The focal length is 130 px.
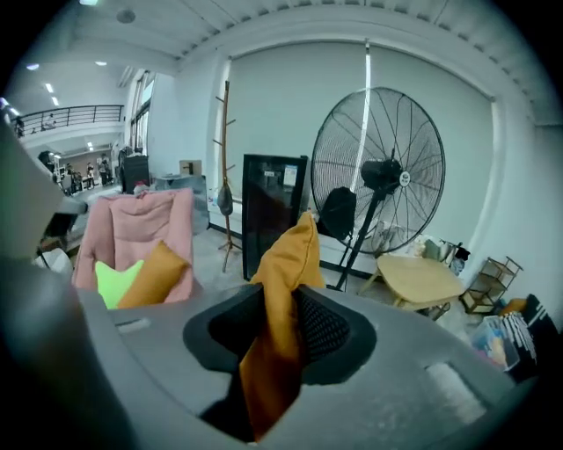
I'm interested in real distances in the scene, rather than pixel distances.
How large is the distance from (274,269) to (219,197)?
1061 mm

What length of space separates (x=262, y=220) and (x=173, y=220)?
0.49m

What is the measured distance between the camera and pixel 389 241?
3.473 ft

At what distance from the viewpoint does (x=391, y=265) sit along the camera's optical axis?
809mm

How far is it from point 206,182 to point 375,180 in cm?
180.2

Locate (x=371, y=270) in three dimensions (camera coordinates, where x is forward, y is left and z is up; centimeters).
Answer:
(118.0, -94.1, -50.8)

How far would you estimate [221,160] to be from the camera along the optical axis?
63.60 inches

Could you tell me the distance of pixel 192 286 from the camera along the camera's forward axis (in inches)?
15.19

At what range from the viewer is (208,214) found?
175.7 centimetres

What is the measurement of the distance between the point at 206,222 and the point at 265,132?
1.43 meters

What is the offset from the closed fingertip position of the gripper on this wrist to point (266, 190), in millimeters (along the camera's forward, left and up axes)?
(644, 79, 233)

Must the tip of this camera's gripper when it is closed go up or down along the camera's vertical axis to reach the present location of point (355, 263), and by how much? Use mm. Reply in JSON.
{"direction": "down", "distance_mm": 374}

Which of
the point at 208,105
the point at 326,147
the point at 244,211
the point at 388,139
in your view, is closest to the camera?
the point at 388,139

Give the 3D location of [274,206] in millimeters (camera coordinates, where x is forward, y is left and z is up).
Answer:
(769, 36, 85)

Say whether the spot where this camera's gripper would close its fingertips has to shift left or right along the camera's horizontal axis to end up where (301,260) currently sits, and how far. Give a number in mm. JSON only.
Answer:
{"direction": "right", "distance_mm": 24}

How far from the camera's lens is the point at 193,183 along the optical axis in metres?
1.42

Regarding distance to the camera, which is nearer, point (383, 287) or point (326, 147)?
point (326, 147)

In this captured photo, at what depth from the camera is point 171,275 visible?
0.36 m

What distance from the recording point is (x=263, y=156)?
685 millimetres

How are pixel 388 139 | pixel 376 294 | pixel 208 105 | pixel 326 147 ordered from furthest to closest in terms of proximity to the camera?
pixel 208 105, pixel 376 294, pixel 326 147, pixel 388 139

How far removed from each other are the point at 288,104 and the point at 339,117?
97.8cm

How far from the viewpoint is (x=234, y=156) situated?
153.1cm

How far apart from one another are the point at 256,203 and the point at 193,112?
177.7 cm

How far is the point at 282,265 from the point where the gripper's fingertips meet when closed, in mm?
18

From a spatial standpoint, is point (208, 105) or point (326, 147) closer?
point (326, 147)

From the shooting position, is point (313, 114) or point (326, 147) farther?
point (313, 114)

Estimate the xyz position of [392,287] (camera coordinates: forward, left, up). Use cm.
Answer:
(62.1, -68.3, -40.7)
